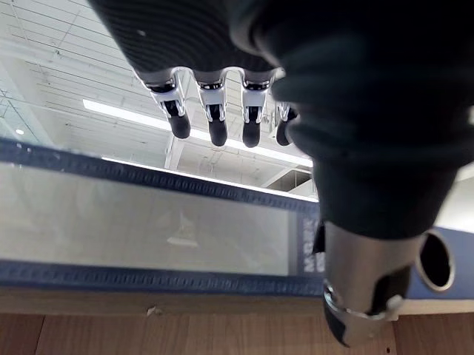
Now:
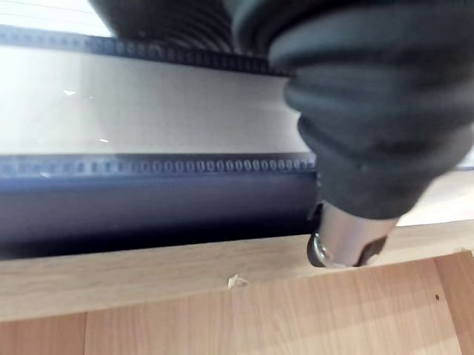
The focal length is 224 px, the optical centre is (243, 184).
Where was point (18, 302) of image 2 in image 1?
out of view
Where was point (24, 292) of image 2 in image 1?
out of view
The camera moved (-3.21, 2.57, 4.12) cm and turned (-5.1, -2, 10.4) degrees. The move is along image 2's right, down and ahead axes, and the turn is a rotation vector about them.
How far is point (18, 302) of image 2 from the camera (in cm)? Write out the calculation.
Same point in image 1: out of view, so can't triangulate
Depth ≈ 6.5 cm
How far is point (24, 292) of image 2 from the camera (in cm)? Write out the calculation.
Same point in image 1: out of view, so can't triangulate
Depth ≈ 6.5 cm
